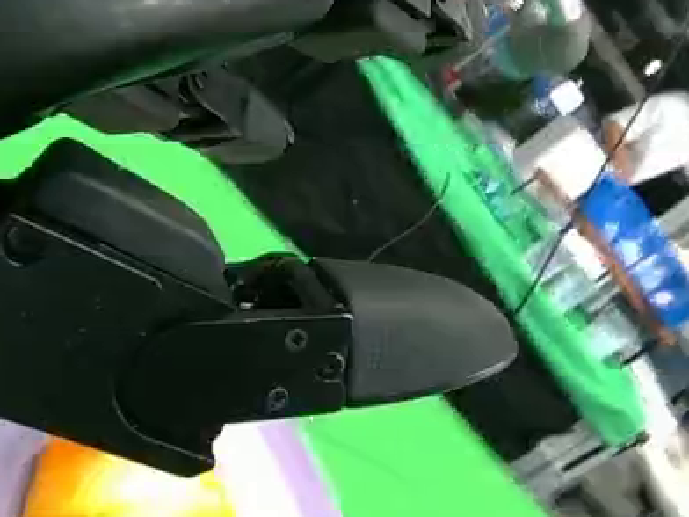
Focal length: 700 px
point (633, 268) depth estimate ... 97.5 centimeters
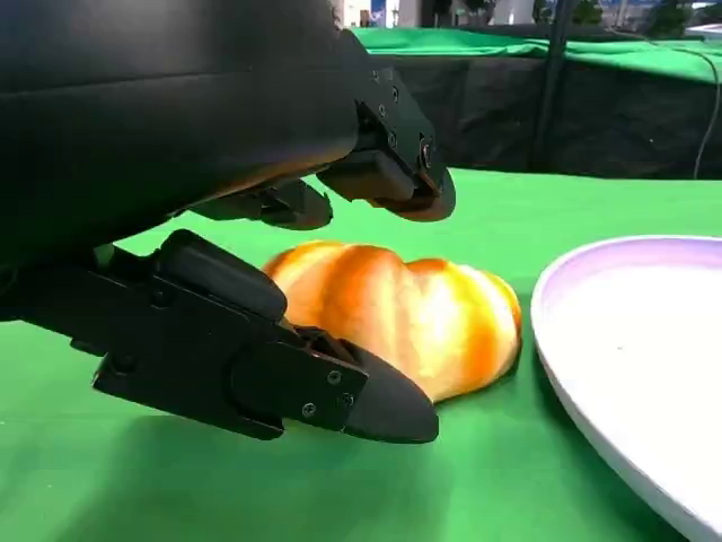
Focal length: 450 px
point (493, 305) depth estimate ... 15.5 centimeters
